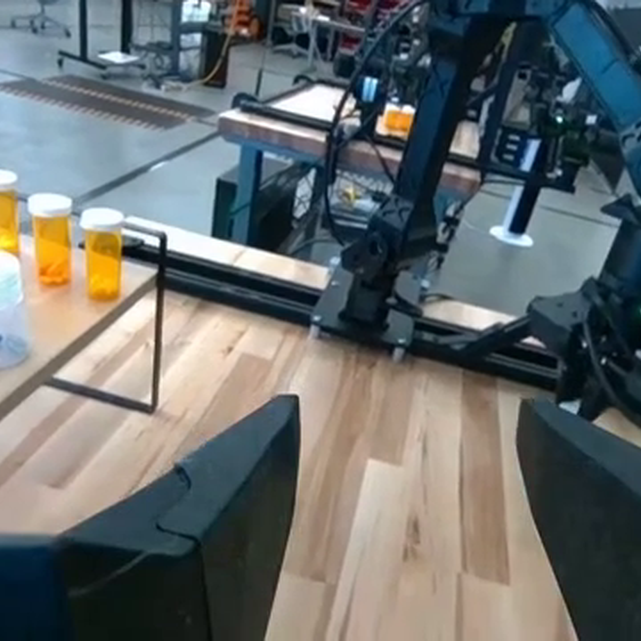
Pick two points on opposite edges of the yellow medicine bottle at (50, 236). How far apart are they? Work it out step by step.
Actual span ≈ 6.6 cm
Opposite edges: (50, 194), (50, 285)
Span in pixels = 285 − 194 = 91 px
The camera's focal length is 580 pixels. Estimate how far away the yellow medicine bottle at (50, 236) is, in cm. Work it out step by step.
Depth = focal length × actual span / span in pixels = 580 × 6.6 / 91 = 42.1 cm
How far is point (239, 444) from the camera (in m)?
0.08
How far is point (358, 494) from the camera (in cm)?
50.5
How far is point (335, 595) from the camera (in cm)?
41.5
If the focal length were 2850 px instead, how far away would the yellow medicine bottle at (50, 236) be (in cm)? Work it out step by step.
Depth = focal length × actual span / span in pixels = 2850 × 6.6 / 91 = 206.7 cm
